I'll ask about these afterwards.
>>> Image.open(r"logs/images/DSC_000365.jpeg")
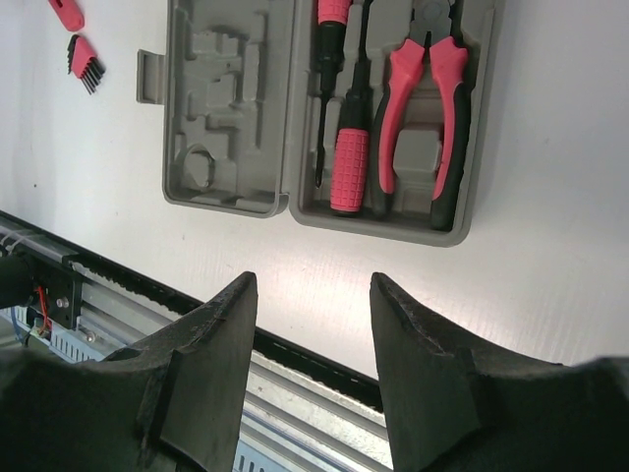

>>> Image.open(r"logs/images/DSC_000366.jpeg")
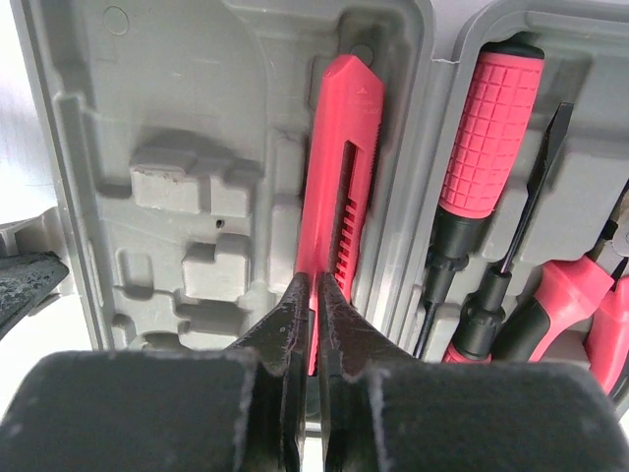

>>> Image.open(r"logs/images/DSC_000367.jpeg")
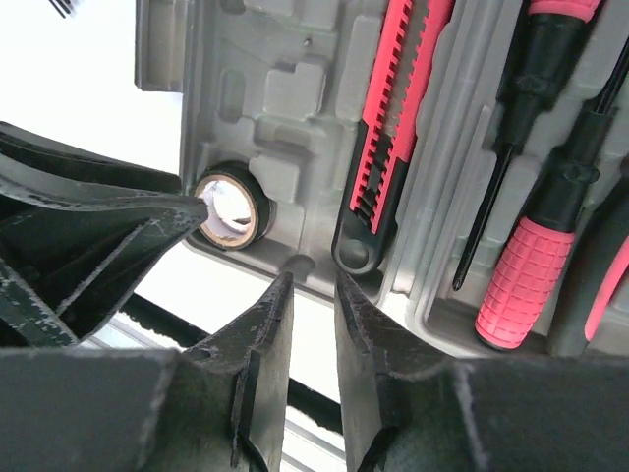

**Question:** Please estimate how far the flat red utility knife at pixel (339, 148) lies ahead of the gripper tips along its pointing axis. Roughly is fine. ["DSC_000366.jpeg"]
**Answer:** roughly 24mm

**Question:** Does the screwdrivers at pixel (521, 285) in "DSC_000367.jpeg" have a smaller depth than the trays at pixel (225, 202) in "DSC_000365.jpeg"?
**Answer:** yes

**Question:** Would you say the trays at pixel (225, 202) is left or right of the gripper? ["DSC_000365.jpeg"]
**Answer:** left

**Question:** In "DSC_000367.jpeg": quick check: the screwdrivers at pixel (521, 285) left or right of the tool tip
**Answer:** right

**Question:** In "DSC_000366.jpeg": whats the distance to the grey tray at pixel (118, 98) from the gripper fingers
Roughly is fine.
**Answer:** roughly 98mm

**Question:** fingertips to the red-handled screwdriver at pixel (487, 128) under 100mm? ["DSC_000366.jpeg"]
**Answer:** yes

